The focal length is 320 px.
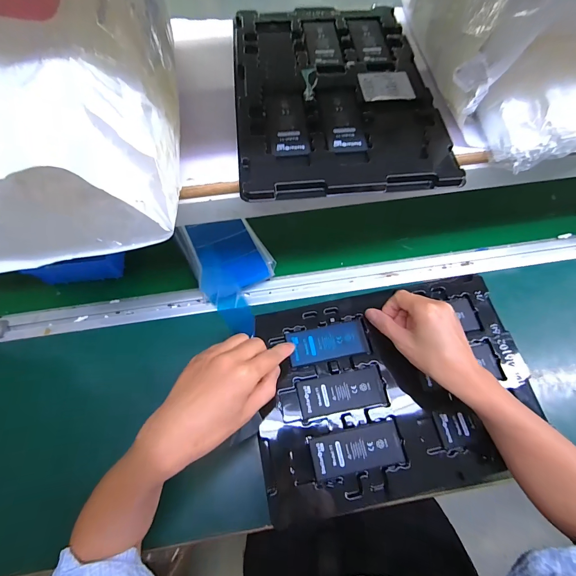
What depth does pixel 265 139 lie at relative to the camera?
0.353m

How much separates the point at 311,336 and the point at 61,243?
286 millimetres

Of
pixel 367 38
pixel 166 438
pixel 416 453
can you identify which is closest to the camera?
pixel 166 438

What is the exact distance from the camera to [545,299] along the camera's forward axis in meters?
0.534

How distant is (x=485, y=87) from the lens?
0.296 metres

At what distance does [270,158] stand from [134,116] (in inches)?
5.59

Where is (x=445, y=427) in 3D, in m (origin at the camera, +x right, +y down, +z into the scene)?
(0.180, 0.160, 0.371)

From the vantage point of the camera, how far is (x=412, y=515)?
20.03 inches

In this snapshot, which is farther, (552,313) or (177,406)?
(552,313)

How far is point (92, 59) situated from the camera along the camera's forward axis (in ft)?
0.718

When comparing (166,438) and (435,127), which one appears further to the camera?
(435,127)

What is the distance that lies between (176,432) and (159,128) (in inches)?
9.76

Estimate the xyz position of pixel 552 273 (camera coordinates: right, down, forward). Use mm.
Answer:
(455, -26, 558)

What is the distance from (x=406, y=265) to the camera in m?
0.566

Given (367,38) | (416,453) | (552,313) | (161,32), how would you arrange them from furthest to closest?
(552,313)
(367,38)
(416,453)
(161,32)

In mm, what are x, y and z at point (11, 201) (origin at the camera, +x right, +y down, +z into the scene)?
(-220, -69, 259)

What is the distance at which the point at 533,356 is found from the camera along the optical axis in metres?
0.495

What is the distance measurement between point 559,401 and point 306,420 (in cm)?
38.7

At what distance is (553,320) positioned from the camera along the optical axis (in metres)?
0.522

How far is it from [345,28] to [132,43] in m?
0.319

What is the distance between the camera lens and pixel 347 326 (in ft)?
1.378

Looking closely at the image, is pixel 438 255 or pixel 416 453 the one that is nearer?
pixel 416 453

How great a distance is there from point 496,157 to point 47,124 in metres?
0.405
